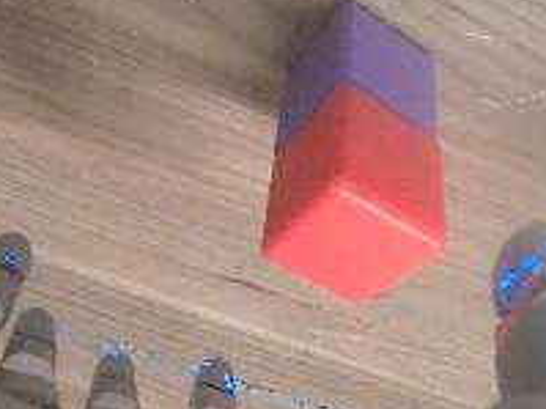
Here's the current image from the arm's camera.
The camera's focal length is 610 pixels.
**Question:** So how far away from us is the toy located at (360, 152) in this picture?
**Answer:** The depth of the toy located at (360, 152) is 0.176 meters.

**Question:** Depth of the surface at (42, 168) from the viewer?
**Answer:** The distance from the camera to the surface at (42, 168) is 0.299 meters.

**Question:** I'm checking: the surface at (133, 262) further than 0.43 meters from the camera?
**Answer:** Nope

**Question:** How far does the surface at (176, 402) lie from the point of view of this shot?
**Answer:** In this image, the depth of the surface at (176, 402) is roughly 0.478 meters.

